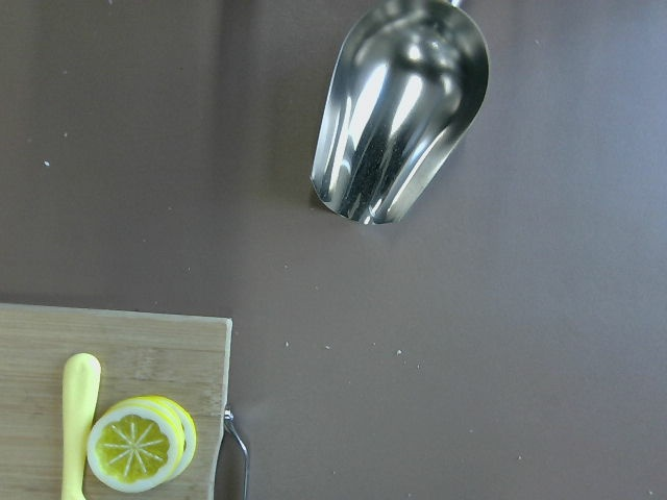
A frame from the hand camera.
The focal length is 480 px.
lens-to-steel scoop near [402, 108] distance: 0.32 meters
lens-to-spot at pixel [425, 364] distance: 0.35 meters
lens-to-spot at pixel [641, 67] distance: 0.35 meters
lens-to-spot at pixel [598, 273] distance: 0.36 meters
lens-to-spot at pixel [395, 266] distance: 0.35 meters
